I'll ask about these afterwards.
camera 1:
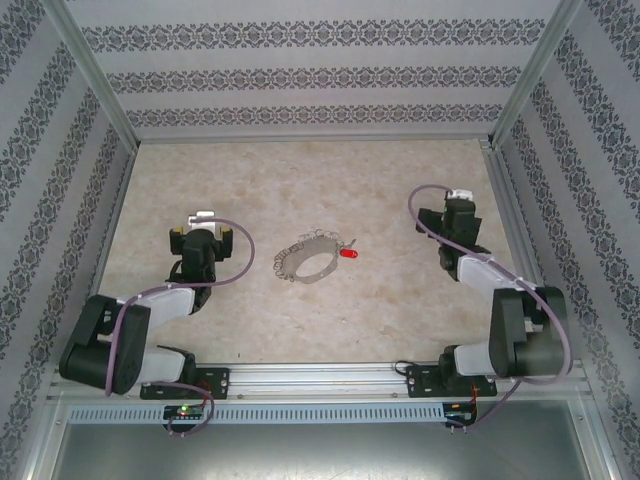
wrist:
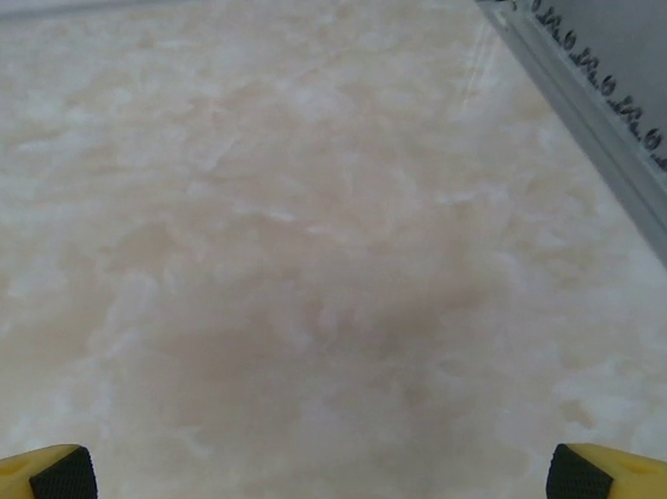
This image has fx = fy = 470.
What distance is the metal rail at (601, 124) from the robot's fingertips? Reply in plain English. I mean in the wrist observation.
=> The gap from the gripper tips to the metal rail at (601, 124) is around 33.2 cm.
